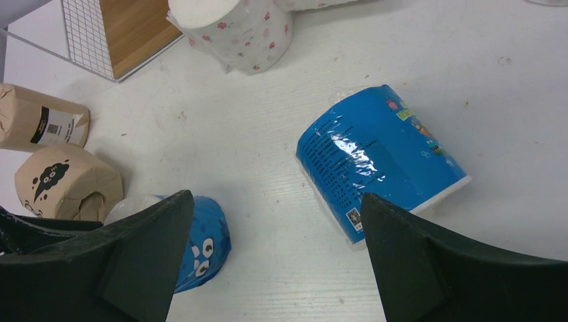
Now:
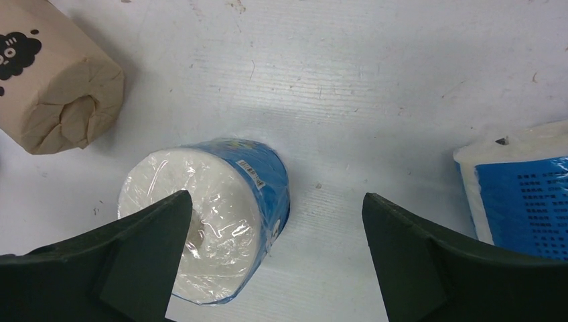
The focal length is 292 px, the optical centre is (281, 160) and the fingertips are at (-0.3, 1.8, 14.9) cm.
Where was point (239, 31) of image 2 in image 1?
[185, 131]
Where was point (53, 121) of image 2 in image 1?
[74, 211]
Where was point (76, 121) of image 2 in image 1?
[90, 211]
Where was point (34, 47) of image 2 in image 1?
[65, 168]
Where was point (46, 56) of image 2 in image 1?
[71, 171]
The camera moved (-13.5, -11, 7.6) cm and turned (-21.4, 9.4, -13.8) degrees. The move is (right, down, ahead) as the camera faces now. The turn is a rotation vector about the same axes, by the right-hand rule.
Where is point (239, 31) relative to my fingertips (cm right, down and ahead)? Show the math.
Same point in image 1: (185, 131)
Lens distortion: small
Corrected for the turn = (185, 131) rotated by (21.4, -9.4, 13.8) degrees = (137, -31)
Shift in x = 137 - 239 = -102 px
Pixels from centre = 137 - 281 = -144 px
Depth = (focal length * move right - pixels from centre * move ahead) / shift = (292 * (-13.5) - (-144) * 7.6) / (-102) = (-3942 - (-1094.4)) / (-102) = -2847.6 / (-102) = 27.9 cm
Right of the camera = (x - centre x) * depth / focal length = (239 - 281) * 27.9 / 292 = -4.0 cm
Down from the camera = (y - centre y) * depth / focal length = (31 - 160) * 27.9 / 292 = -12.3 cm
Offset = (right, down, depth) - fingertips = (-4.0, -12.3, 27.9) - (-0.3, 1.8, 14.9) = (-3.7, -14.1, 13.0) cm
Would the fingertips close on that exact spot? no
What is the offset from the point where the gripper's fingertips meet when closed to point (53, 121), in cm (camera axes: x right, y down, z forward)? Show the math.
Same point in image 1: (74, 211)
Lens distortion: small
Corrected for the turn = (74, 211) rotated by (21.4, -9.4, 13.8) degrees = (-13, 32)
Shift in y = 32 - 121 = -89 px
Pixels from centre = 32 - 160 = -128 px
Depth = (focal length * move down - pixels from centre * move ahead) / shift = (292 * (-11) - (-128) * 7.6) / (-89) = (-3212 - (-972.8)) / (-89) = -2239.2 / (-89) = 25.2 cm
Right of the camera ≈ -20.1 cm
Down from the camera ≈ -3.5 cm
Offset = (right, down, depth) - fingertips = (-20.1, -3.5, 25.2) - (-0.3, 1.8, 14.9) = (-19.8, -5.3, 10.3) cm
Would the fingertips close on that exact spot? no
